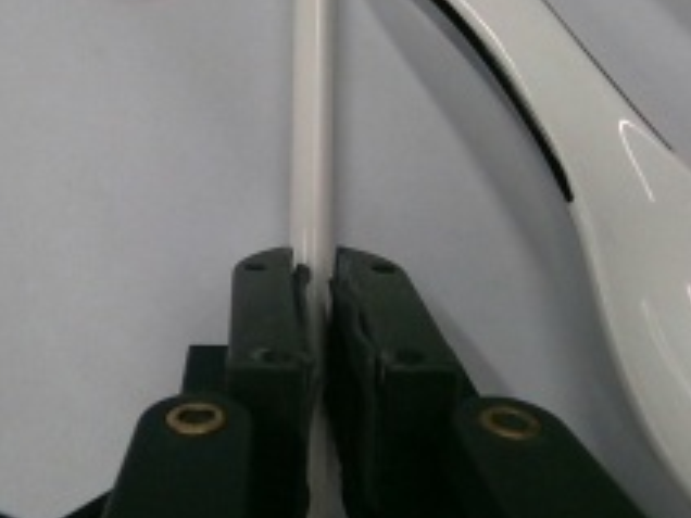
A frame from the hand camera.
[request] I'd like the distance from the camera to point (441, 151).
[reply] 122 millimeters.
[request] How far from the camera would you say the white ceramic spoon at (689, 288) is?
[reply] 86 millimeters.
[request] The thin white chopstick at (308, 60) — depth?
[reply] 124 millimeters.
[request] Compare the depth of point (298, 307) and point (122, 70). Which is farther?
[reply] Point (122, 70).
[request] What's the camera's distance to point (327, 43)?
[reply] 126 millimeters.
[request] Give me the depth of point (301, 500).
[reply] 73 millimeters.
